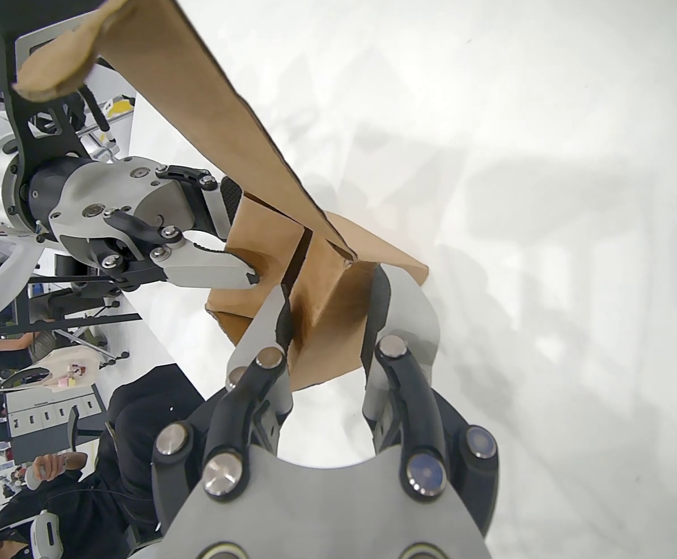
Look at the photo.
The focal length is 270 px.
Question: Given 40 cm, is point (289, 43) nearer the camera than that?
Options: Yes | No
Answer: Yes

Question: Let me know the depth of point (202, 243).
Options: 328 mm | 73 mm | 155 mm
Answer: 328 mm

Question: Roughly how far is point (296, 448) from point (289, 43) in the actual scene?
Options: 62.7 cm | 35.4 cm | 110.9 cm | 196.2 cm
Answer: 35.4 cm

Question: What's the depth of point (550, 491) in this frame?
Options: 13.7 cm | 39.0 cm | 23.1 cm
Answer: 13.7 cm

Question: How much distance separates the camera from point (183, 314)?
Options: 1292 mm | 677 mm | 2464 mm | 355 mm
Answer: 355 mm

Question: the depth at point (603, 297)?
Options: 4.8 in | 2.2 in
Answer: 4.8 in

